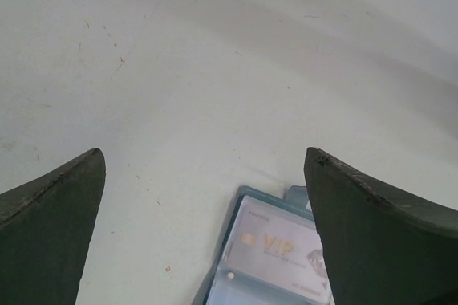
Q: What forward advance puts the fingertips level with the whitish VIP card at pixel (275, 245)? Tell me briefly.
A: 20 mm forward.
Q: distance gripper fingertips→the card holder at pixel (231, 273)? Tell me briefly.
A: Approximately 184 mm.
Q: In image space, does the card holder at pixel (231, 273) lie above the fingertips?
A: No.
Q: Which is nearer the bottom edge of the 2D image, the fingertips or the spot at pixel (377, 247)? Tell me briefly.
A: The spot at pixel (377, 247) is closer to the bottom edge than the fingertips.
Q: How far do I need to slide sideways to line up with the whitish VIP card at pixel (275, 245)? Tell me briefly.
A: 60 mm to the right, roughly.
